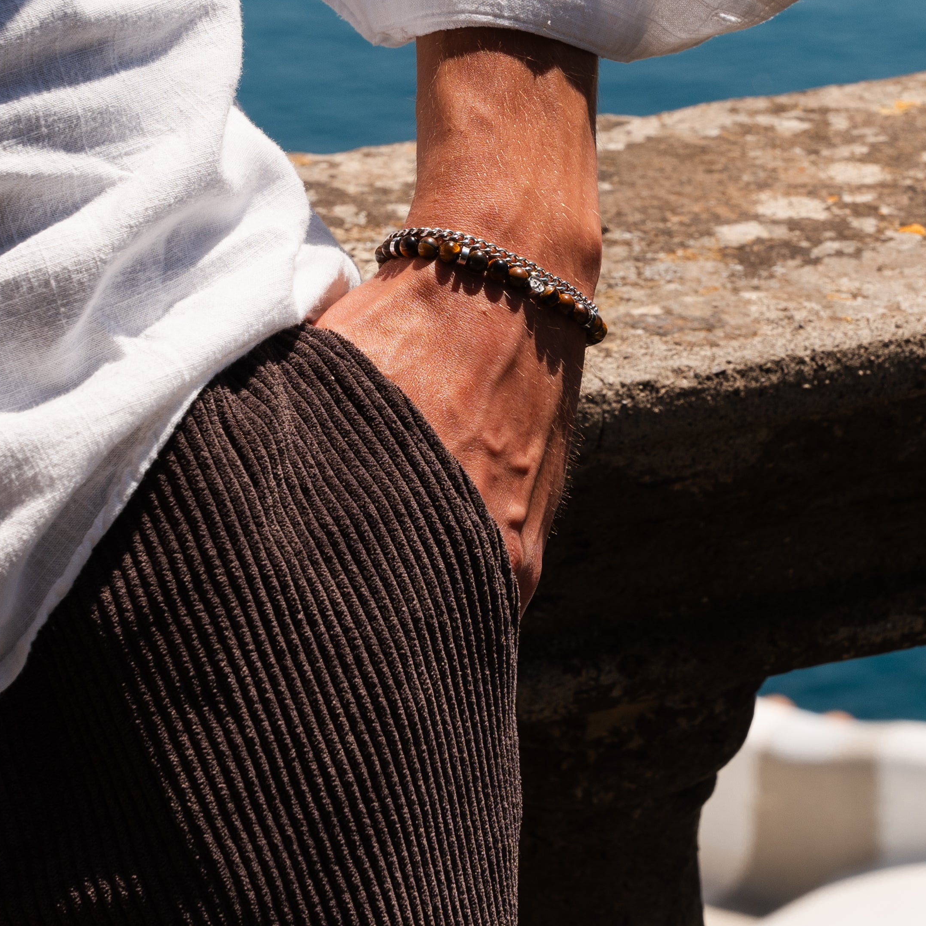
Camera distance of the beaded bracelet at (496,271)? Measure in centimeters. That's 74.7 cm.
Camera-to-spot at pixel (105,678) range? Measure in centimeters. 65.4 cm from the camera.
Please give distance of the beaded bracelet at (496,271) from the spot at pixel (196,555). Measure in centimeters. Best guess: 14.3 cm.
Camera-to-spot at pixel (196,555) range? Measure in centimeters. 66.2 cm, roughly.
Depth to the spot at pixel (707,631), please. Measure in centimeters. That's 102.4 cm.
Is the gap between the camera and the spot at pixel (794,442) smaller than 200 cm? Yes
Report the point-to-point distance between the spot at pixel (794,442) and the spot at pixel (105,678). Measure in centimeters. Close to 41.6 cm.
